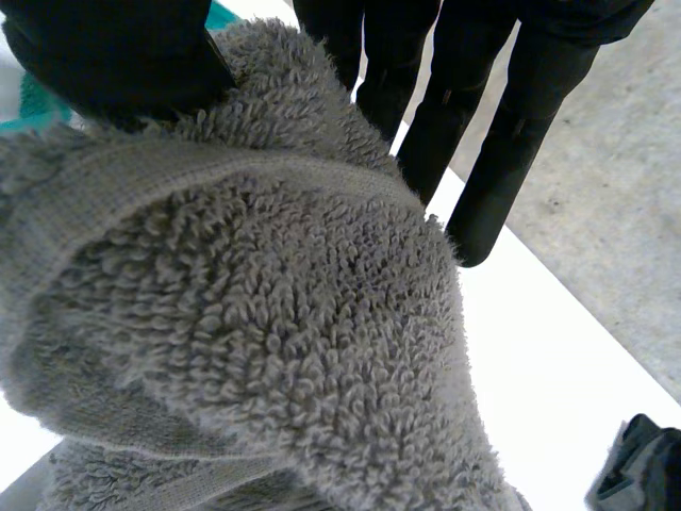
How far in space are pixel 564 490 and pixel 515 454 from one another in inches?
1.93

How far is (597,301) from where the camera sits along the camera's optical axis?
2.017 feet

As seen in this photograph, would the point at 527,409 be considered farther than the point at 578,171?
No

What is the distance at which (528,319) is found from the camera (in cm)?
49.7

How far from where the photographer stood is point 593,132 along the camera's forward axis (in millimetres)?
577

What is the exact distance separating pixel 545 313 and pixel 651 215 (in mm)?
198

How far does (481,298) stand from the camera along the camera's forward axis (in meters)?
0.476

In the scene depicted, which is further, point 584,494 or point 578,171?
point 578,171

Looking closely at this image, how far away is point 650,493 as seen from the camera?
32.4 centimetres

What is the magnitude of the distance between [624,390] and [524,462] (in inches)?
10.30

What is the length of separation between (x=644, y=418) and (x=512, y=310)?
0.161 metres

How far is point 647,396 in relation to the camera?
530 millimetres

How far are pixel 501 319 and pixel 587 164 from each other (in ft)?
0.955

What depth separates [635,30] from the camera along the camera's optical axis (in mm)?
530

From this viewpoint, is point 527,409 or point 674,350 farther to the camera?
point 674,350

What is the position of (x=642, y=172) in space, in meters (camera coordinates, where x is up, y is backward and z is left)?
(0.104, -0.548, -0.403)

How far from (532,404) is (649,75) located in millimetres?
445

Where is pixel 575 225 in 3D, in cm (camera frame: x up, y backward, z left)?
(4.0, -61.8, -35.3)

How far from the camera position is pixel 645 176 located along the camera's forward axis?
54.6 cm

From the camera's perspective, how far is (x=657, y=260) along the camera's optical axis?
1.828 feet

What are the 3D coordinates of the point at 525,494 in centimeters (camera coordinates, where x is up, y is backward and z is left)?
(-18.3, -31.3, -14.2)
